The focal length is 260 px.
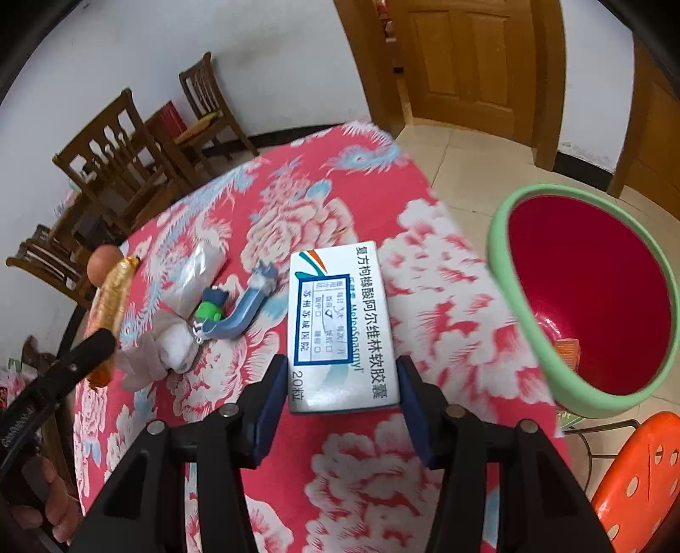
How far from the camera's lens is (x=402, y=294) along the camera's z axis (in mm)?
171

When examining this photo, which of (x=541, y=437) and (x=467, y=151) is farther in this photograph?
(x=467, y=151)

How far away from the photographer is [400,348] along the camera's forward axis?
15.3 cm

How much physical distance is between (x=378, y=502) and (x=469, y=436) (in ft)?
0.291

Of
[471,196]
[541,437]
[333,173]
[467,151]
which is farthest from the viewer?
[467,151]

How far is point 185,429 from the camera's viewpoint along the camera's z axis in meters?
0.067

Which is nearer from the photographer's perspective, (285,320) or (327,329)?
(327,329)

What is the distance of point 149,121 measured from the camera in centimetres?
76.7

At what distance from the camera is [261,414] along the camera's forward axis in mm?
75

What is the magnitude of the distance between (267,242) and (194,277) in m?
0.077

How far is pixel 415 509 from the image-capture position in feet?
0.336

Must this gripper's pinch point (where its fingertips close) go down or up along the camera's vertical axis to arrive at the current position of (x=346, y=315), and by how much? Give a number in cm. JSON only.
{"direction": "up", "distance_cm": 2.8}

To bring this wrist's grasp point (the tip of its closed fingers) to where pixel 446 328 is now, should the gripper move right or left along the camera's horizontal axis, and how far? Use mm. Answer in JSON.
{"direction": "right", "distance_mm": 64}

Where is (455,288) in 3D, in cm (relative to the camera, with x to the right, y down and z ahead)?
(7.6, -0.5, 16.2)

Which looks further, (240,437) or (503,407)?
(503,407)

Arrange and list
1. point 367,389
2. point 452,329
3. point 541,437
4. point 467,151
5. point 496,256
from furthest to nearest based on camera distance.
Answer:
point 467,151 → point 496,256 → point 452,329 → point 367,389 → point 541,437

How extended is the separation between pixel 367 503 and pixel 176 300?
0.221m

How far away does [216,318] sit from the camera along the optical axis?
19.0 centimetres

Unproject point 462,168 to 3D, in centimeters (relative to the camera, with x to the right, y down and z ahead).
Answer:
(56.4, -59.0, 101.1)

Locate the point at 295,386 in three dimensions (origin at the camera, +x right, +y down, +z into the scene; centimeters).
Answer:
(-2.0, 3.9, 10.7)

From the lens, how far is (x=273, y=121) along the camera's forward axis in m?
1.437

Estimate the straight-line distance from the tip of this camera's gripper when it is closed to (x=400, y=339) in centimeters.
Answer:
4.6

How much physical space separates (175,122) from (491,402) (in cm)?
249.9

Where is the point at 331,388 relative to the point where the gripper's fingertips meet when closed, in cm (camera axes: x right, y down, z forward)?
(-0.5, 0.2, -2.5)

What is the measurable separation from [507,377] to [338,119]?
1.585m

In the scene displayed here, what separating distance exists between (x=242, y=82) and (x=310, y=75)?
0.519 metres

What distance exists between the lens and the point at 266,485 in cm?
12.9
